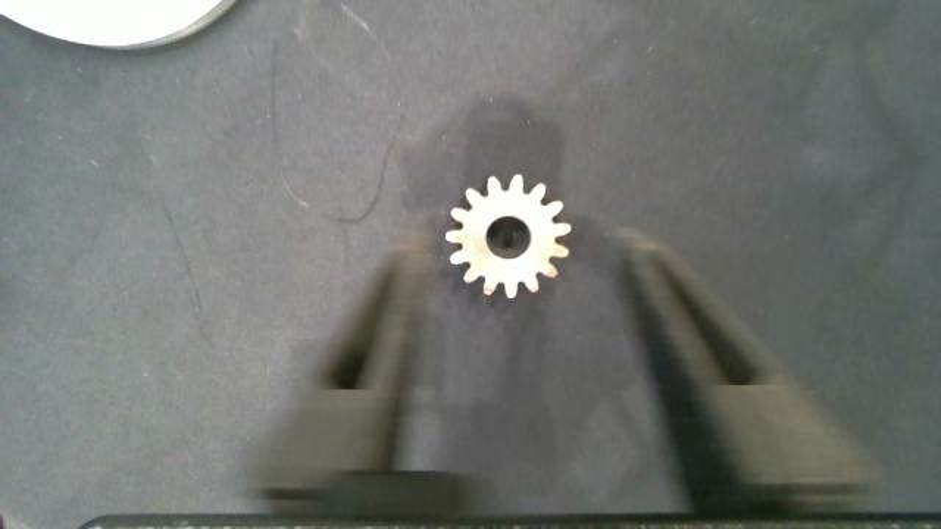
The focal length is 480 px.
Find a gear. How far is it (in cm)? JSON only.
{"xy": [510, 204], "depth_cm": 17.2}
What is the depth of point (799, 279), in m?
0.185
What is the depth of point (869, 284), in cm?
18.5
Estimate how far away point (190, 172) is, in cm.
18.4
